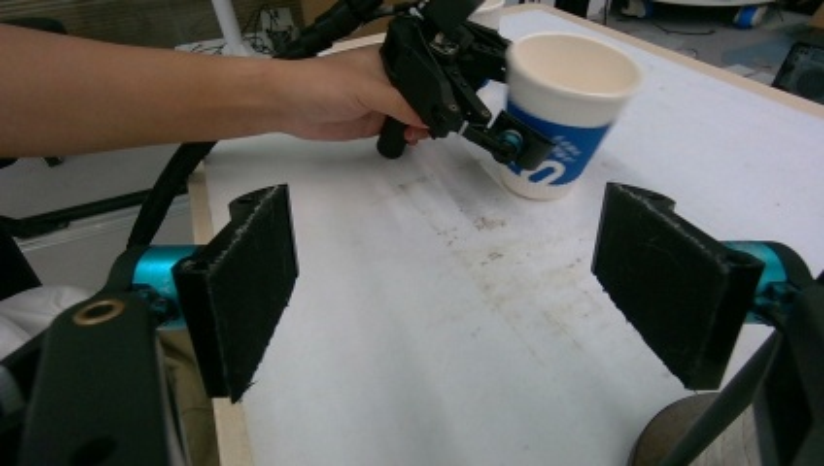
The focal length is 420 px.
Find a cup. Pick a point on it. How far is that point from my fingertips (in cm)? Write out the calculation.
Where the fingertips would meet: pixel (445, 257), depth ≈ 11.2 cm
Cup: pixel (570, 98), depth ≈ 23.6 cm
Forward = object depth − fingertip depth = 23.6 − 11.2 = 12.4 cm
Right of the fingertips ≈ 8.0 cm
Down from the fingertips ≈ -8.2 cm
Distance = √(forward² + right² + down²) = √(12.4² + 8.0² + (-8.2)²) = 16.9 cm
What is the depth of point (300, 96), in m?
0.287
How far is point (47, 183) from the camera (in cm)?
160.3
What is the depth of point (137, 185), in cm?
155.2
